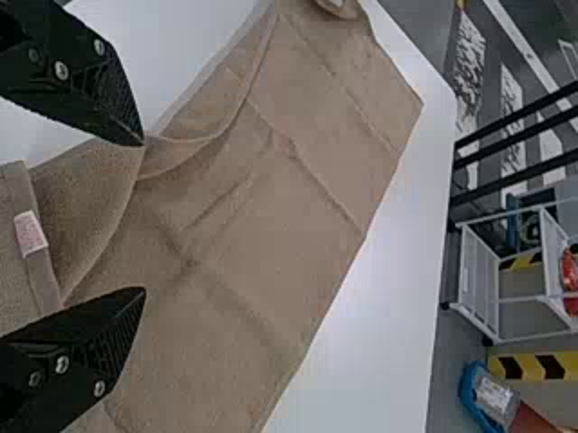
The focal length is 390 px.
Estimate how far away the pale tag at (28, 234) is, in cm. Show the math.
True size ≈ 3.2 cm
Edge pixels: (21, 212), (35, 251)
Size in pixels = √((35 − 21)² + (251 − 212)²) = 41 px
Depth = focal length × true size ÷ size in pixels = 390 × 3.2 ÷ 41 = 30.4 cm
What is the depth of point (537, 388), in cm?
205.7
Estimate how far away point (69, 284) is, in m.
0.298
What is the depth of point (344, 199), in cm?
53.6
